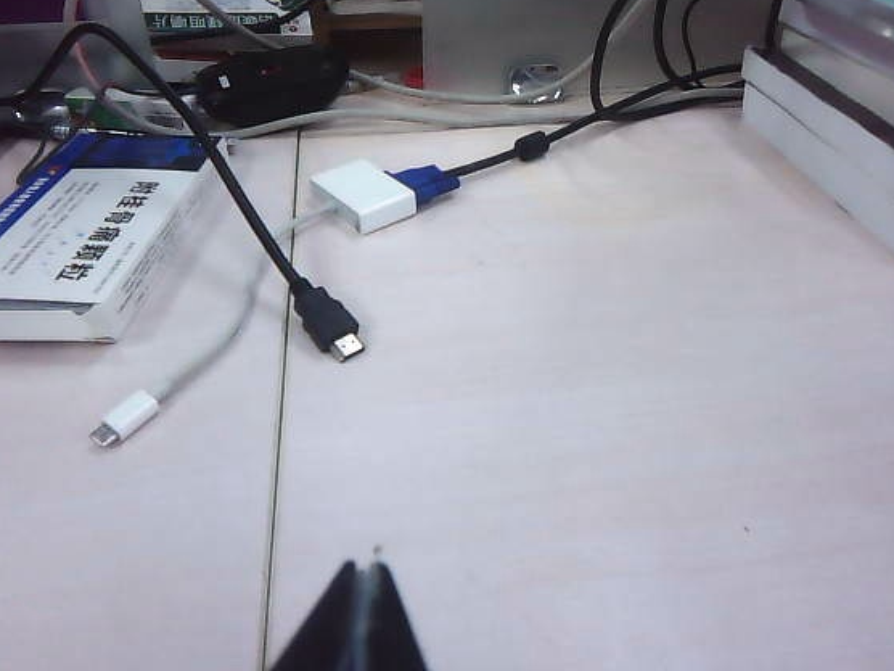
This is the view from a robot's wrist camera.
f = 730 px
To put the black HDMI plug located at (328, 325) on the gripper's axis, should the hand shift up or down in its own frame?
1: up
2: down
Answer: 2
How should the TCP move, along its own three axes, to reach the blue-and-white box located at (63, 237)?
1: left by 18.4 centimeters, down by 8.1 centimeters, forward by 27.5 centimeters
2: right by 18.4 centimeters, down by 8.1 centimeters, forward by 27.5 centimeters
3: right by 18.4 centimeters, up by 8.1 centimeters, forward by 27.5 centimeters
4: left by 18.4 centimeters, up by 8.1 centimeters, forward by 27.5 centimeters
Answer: 1
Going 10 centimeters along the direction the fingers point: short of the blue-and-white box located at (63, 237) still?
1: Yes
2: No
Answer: 1
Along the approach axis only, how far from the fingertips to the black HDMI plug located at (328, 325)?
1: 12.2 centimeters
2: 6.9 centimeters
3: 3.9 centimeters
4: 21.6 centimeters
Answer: 4
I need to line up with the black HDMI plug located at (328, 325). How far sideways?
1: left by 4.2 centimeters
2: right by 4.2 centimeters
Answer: 1
